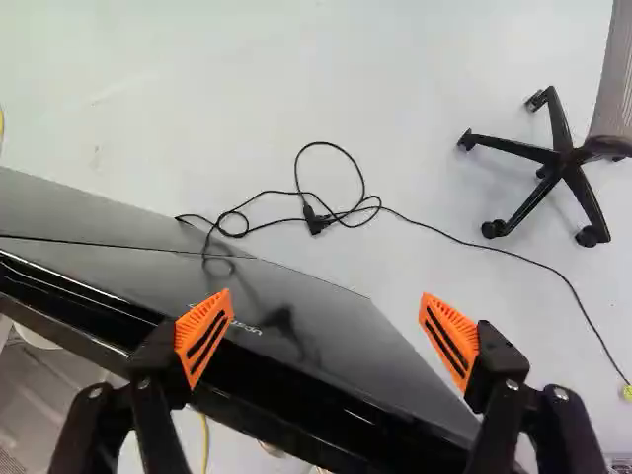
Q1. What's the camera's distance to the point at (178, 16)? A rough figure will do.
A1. Roughly 42 in.

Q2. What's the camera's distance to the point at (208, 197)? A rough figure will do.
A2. Roughly 40 in.

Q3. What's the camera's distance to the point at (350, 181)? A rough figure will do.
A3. Roughly 38 in.

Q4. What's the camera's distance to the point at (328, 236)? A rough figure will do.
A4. Roughly 38 in.

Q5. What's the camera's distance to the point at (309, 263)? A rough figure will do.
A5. Roughly 38 in.

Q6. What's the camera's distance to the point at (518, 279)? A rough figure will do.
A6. Roughly 36 in.

